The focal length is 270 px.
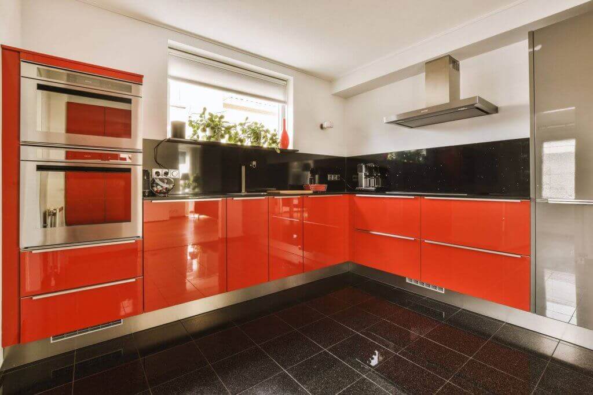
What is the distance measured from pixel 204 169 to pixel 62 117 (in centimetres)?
120

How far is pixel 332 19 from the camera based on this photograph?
98.1 inches

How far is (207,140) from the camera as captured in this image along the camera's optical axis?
109 inches

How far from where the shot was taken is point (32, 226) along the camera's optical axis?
5.56 feet

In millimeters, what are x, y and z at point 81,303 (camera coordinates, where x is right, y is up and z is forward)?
(-1424, -705, 1818)

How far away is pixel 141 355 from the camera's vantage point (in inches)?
73.8

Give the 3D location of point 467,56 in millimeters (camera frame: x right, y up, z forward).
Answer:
(1743, 1439, 2799)

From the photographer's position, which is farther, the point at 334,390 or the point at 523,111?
the point at 523,111

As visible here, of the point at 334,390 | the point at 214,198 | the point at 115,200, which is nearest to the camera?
the point at 334,390

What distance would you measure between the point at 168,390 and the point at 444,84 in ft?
11.0

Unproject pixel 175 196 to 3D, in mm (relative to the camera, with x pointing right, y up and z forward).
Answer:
(-991, 10, 2256)

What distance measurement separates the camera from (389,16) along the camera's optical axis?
2441mm

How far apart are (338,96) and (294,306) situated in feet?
9.80

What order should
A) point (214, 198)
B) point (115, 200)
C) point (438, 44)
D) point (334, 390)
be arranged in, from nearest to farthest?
point (334, 390)
point (115, 200)
point (214, 198)
point (438, 44)

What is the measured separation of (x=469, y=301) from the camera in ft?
8.46

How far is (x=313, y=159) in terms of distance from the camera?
3.77 metres

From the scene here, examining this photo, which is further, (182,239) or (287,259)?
(287,259)

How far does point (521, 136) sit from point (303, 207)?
2123mm

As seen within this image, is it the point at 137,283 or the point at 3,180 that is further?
the point at 137,283

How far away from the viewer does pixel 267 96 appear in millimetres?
3434

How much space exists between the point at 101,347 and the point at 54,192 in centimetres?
115

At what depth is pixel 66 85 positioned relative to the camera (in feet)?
5.88

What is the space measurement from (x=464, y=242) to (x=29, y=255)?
3225mm
